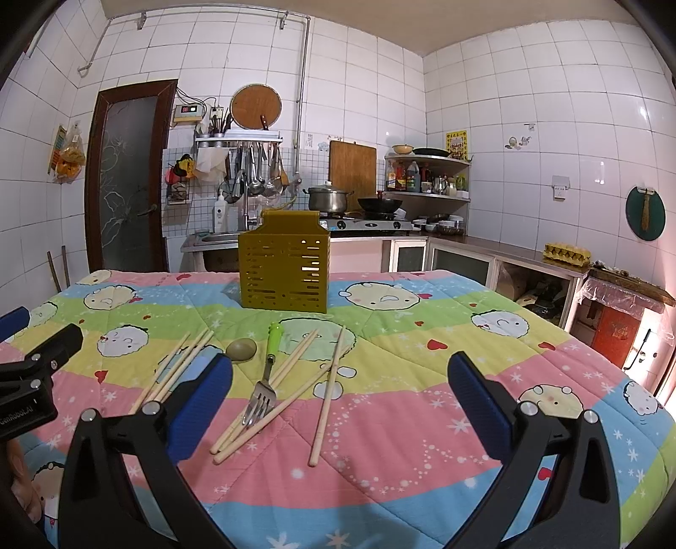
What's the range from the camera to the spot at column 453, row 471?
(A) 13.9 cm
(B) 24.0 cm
(A)
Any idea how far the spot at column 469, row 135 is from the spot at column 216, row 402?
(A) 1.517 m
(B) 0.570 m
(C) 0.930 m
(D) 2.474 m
(D)
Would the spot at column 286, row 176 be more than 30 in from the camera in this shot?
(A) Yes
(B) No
(A)
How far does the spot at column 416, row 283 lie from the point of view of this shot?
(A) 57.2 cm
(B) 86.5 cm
(A)
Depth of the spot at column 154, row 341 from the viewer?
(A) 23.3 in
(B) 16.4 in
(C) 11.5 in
(C)
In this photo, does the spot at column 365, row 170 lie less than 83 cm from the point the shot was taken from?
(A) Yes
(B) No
(B)
